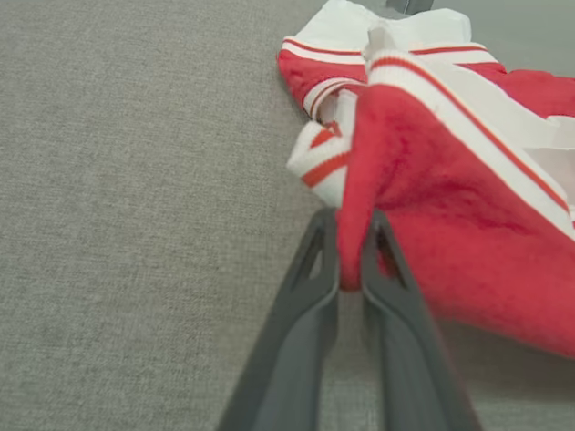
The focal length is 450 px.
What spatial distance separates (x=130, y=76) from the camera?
0.263m

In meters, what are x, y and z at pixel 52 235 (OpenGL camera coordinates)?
(-0.097, -0.008, -0.193)

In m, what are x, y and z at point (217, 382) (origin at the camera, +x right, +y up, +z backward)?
(-0.025, -0.060, -0.166)

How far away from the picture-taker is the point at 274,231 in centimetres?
20.5

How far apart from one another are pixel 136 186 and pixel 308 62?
0.127 metres

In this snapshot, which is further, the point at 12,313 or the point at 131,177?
the point at 131,177

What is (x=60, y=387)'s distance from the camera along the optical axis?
0.160m

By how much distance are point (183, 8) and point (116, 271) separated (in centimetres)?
22.1

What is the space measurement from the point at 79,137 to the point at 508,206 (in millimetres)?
201

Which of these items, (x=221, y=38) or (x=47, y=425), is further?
(x=221, y=38)

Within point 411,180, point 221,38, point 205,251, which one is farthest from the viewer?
point 221,38

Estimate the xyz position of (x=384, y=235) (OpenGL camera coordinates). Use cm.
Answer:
(2.1, -0.4, -9.3)

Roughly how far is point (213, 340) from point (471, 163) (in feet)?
0.382

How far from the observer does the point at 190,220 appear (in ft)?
0.669

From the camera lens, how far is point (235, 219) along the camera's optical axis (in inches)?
8.14

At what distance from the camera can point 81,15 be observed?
0.992 feet

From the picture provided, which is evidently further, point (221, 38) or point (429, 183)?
point (221, 38)

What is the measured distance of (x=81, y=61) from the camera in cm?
26.8

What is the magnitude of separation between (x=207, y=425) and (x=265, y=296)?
5.1 centimetres

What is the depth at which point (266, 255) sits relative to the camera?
0.197 meters

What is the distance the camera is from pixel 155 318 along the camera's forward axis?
0.177 metres

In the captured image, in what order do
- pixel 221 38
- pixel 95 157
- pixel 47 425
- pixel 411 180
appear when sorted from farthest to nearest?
pixel 221 38 > pixel 95 157 > pixel 47 425 > pixel 411 180
